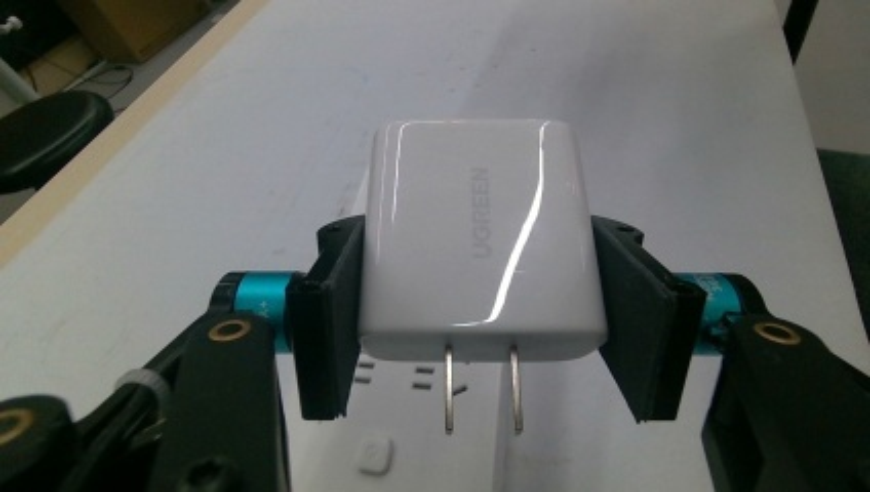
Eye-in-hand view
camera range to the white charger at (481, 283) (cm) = 8.9
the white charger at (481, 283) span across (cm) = 4.8
